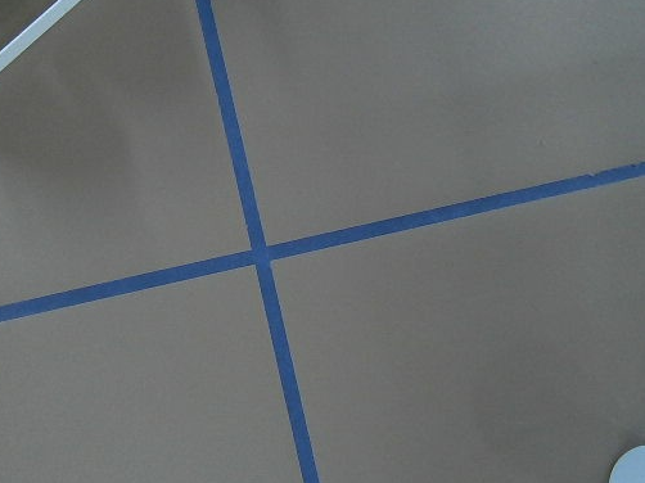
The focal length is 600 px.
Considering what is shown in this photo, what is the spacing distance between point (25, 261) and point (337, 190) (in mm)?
209

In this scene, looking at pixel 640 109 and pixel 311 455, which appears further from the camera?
pixel 640 109

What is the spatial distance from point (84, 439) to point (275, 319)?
143 mm

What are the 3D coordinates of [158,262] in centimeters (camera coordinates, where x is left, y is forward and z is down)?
(10.7, 39.4, 1.4)

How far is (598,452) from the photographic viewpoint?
0.391 m

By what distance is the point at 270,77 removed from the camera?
1.350 ft

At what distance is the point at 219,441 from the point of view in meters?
0.382

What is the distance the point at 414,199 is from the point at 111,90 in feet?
0.709

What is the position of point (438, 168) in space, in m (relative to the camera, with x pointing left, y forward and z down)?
(-0.079, 0.409, -0.049)

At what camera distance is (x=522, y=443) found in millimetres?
389

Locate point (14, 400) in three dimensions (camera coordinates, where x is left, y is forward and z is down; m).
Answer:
(0.196, 0.380, 0.101)

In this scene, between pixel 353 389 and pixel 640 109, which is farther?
pixel 640 109

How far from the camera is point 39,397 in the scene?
0.381 meters

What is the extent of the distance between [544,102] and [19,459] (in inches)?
16.55

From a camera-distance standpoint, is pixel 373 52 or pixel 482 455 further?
pixel 373 52

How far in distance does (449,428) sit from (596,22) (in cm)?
30.2

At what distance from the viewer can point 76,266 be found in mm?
391

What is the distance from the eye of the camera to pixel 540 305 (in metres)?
0.401

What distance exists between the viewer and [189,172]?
0.401m

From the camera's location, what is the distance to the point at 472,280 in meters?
0.401

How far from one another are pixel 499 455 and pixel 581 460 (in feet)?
0.183
